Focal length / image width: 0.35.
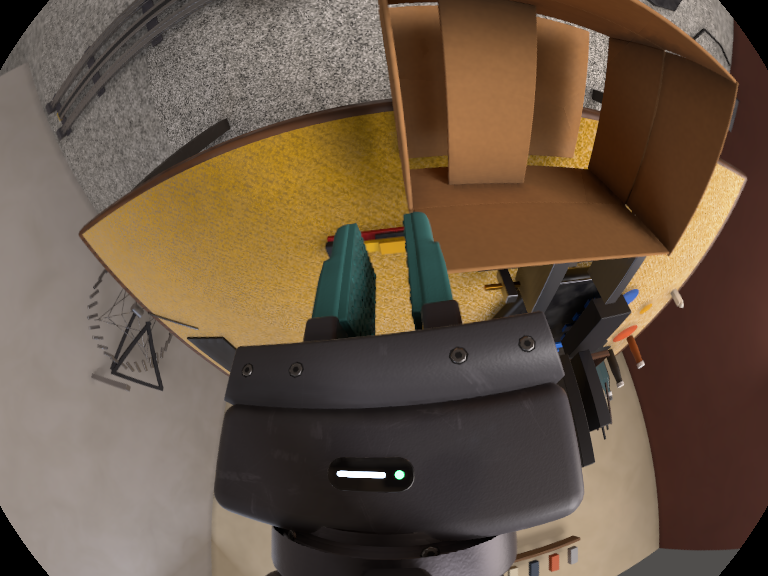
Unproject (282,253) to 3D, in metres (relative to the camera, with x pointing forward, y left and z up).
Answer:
(0.413, 0.166, 0.057)

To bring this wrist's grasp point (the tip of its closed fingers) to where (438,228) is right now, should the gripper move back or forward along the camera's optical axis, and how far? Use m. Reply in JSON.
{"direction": "forward", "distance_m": 0.058}

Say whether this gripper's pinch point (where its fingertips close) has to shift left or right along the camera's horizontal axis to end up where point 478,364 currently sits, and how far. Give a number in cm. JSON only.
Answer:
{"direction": "right", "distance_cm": 2.0}

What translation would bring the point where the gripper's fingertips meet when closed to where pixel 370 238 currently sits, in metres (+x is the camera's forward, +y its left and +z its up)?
(0.255, 0.022, 0.053)

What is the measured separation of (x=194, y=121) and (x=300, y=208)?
3.221 ft

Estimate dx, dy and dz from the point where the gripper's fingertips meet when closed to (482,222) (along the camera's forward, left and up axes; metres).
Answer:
(0.057, -0.072, 0.030)

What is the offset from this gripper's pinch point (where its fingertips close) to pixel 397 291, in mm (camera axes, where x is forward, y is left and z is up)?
(364, -23, -26)

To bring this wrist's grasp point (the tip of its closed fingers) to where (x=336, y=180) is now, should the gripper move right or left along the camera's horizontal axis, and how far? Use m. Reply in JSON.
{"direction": "left", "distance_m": 0.063}

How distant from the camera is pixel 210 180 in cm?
29.7

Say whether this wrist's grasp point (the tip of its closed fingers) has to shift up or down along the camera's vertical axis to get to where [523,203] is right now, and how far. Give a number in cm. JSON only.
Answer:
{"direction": "up", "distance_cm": 5.3}

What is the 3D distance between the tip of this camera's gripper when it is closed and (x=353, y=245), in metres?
0.027

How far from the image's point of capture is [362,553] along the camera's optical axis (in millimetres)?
33

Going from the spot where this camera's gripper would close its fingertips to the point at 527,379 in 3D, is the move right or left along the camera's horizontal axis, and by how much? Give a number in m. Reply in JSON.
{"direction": "right", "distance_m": 0.031}

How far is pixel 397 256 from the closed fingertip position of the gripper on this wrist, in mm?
297

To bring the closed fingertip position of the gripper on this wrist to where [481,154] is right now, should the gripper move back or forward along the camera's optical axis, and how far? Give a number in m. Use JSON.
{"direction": "forward", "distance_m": 0.074}

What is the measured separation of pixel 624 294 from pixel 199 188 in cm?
95.6

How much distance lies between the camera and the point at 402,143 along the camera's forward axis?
167mm

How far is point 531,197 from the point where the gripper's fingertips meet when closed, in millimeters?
165

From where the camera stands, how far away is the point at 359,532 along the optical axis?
3.8cm

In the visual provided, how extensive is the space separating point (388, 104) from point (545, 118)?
18.9 cm
